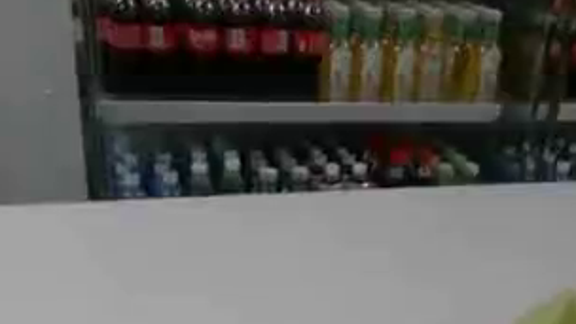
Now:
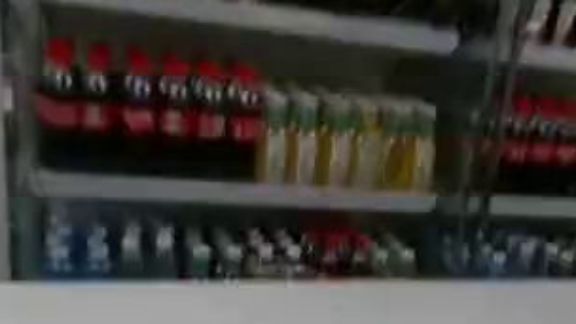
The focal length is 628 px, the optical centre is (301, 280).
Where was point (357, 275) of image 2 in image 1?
[422, 190]
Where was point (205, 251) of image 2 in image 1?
[272, 172]
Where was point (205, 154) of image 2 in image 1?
[270, 72]
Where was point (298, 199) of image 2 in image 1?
[364, 115]
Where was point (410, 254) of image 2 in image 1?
[473, 167]
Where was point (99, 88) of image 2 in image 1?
[161, 7]
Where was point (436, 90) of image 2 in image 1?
out of view
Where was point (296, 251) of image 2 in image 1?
[362, 168]
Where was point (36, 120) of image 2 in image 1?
[101, 44]
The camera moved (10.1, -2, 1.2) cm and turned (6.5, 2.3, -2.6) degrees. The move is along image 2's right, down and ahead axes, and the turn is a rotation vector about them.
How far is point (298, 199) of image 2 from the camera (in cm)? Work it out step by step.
Match in image 1: (364, 115)
Lens distortion: small
Corrected for the turn = (364, 115) rotated by (-6.5, -2.3, 2.6) degrees = (343, 192)
Shift in x = 343 − 298 = 45 px
Pixels from centre = 343 − 301 = 42 px
Depth = (focal length × move right − pixels from centre × move ahead) ÷ shift = (628 × 10.1 − 42 × 1.2) ÷ 45 = (6342.8 − 50.4) ÷ 45 = 6292.4 ÷ 45 = 139.8 cm
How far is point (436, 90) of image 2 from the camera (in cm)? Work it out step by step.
Match in image 1: out of view, so can't triangulate
Depth by eye ≈ 148.8 cm
